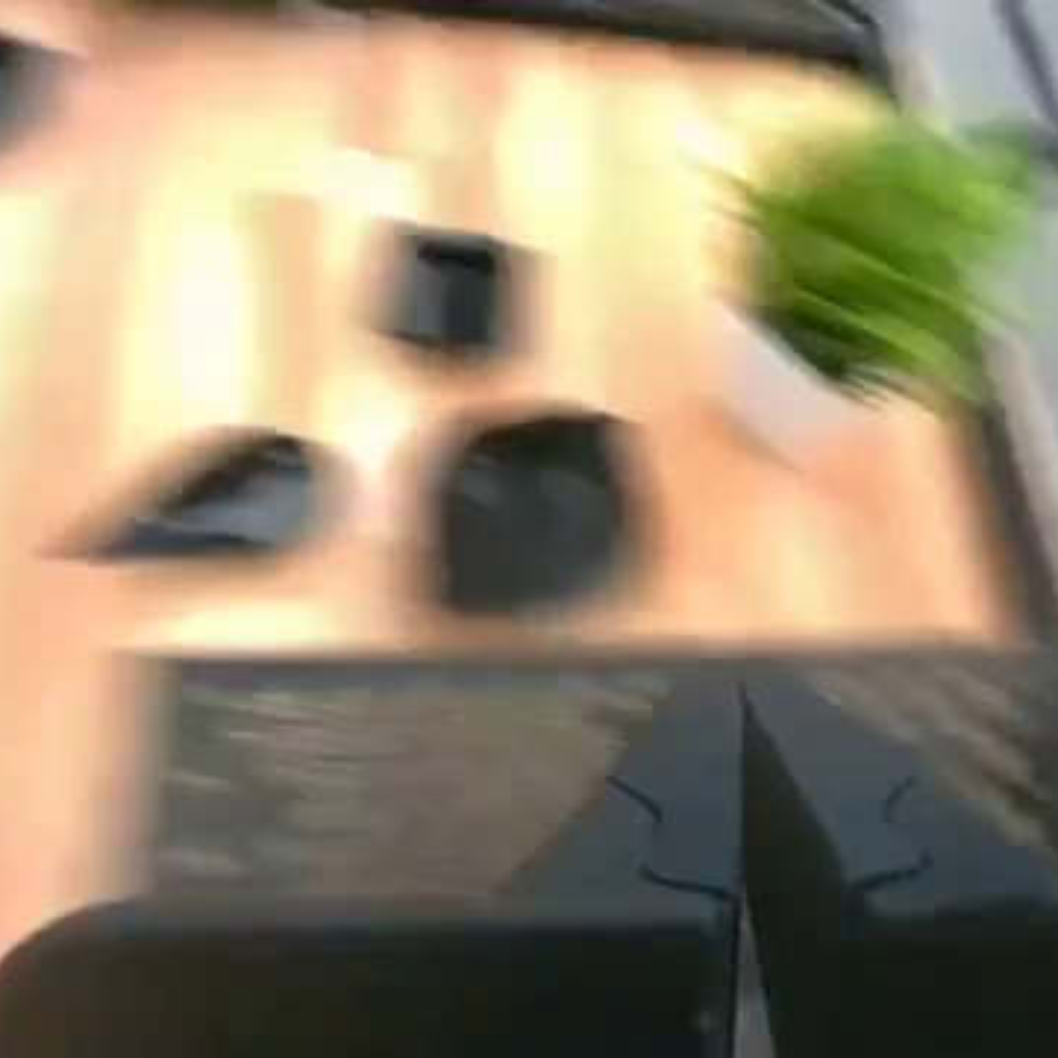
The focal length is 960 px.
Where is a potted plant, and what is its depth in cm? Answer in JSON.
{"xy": [891, 251], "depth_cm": 32.4}
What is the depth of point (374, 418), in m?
0.395
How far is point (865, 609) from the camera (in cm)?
40.6
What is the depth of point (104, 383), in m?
0.376
